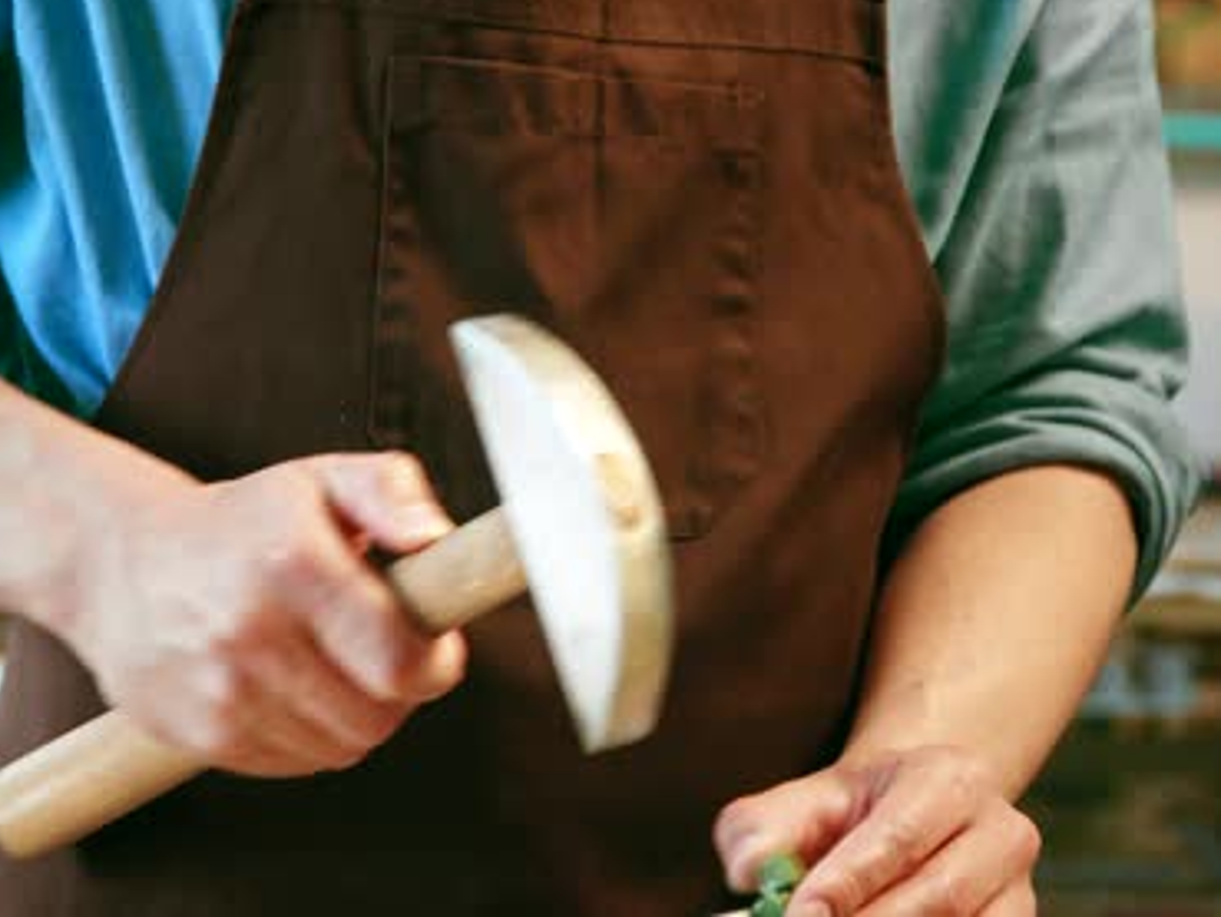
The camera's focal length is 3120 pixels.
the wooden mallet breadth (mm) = 139
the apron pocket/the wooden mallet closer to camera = wooden mallet
